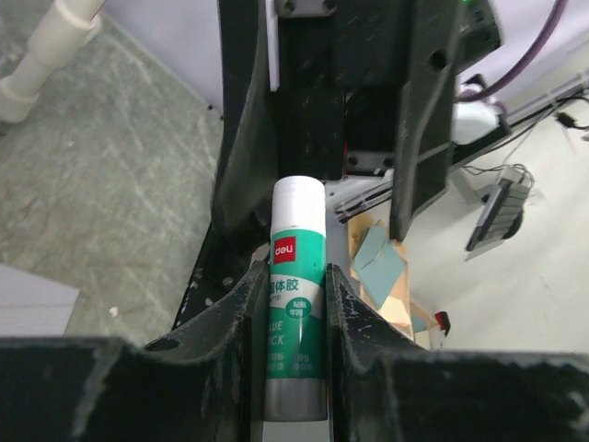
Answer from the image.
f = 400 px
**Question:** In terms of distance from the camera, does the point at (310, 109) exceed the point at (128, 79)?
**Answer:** no

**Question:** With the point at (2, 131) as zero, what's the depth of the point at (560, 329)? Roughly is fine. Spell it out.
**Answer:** one hundred twenty-two centimetres

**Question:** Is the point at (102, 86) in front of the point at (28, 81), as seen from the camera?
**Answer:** no

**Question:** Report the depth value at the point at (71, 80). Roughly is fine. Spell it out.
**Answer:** fifty-five centimetres

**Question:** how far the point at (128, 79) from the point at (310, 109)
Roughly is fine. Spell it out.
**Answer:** fifty-two centimetres

